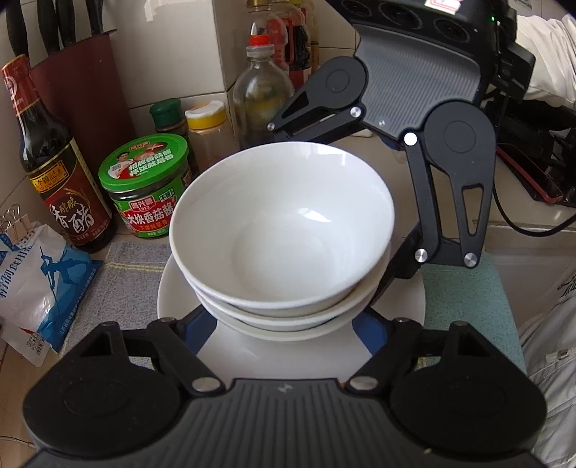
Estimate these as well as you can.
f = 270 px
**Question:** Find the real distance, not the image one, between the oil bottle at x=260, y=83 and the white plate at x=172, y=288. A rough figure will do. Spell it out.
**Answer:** twenty-one centimetres

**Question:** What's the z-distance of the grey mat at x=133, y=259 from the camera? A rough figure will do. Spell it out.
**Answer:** twenty-five centimetres

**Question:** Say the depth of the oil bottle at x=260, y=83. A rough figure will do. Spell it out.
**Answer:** twenty-four centimetres

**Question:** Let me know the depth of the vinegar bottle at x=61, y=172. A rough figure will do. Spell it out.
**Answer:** nineteen centimetres

